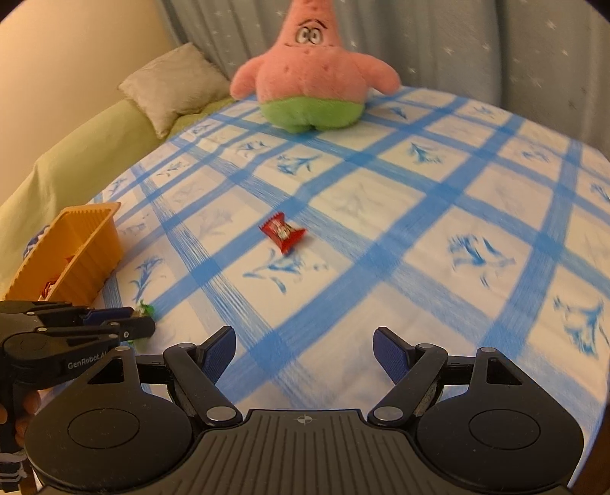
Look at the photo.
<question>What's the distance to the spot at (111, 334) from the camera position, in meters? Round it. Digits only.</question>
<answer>0.17</answer>
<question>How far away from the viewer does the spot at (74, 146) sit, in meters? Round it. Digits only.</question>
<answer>0.91</answer>
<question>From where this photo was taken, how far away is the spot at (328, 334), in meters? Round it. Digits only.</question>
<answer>0.19</answer>
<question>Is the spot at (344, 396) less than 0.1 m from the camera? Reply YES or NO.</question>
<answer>NO</answer>
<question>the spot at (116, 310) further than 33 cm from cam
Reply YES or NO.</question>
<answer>NO</answer>
